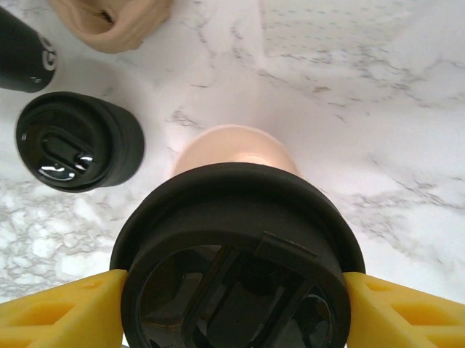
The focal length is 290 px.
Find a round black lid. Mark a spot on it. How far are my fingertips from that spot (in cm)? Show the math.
Where the fingertips would meet: at (234, 286), depth ≈ 9.3 cm
Round black lid: at (63, 141), depth ≈ 23.5 cm
Forward = object depth - fingertip depth = 23.5 - 9.3 = 14.2 cm
Right of the fingertips ≈ -14.0 cm
Down from the fingertips ≈ -6.5 cm
Distance = sqrt(forward^2 + right^2 + down^2) = sqrt(14.2^2 + (-14.0)^2 + (-6.5)^2) = 21.0 cm
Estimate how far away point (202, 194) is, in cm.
8.8
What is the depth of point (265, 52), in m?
0.281
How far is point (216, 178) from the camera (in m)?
0.085
